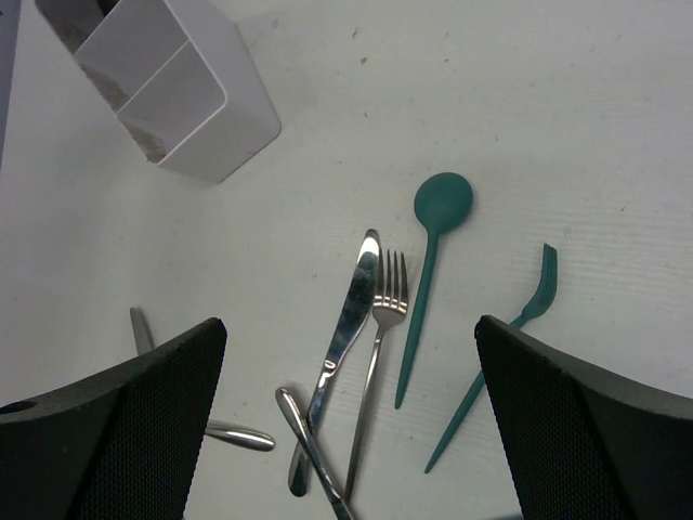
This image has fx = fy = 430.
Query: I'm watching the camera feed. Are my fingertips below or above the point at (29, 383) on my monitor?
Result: Above
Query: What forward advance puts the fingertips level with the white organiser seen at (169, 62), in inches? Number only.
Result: 9.5
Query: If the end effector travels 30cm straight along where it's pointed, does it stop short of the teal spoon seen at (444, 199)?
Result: No
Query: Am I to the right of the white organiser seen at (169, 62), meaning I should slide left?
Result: Yes
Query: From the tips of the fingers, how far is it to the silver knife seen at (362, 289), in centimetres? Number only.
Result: 18.3
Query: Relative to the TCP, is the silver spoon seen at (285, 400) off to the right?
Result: No
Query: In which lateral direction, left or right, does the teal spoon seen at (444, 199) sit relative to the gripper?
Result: right
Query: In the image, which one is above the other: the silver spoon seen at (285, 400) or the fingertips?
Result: The fingertips
